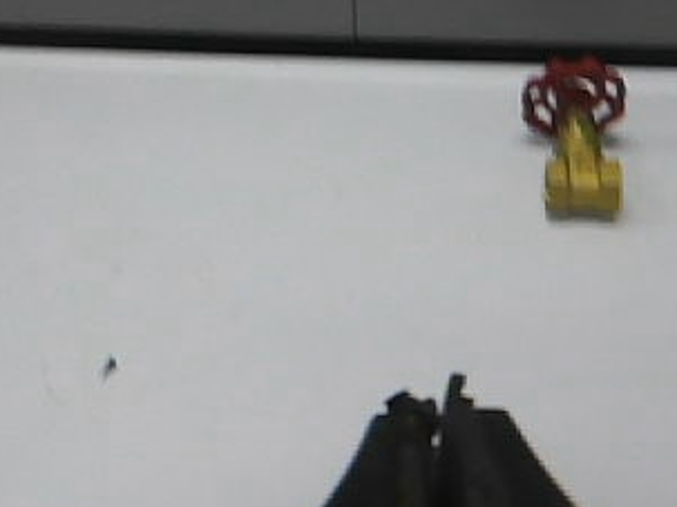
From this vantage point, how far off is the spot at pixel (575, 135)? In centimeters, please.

Approx. 51.7 cm.

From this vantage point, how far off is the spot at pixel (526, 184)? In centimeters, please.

Approx. 52.8 cm.

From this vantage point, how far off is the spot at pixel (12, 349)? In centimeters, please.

Approx. 45.5 cm.

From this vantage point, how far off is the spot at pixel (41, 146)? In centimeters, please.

Approx. 56.0 cm.

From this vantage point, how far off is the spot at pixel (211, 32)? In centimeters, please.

Approx. 61.4 cm.

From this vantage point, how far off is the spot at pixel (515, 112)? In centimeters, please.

Approx. 57.4 cm.

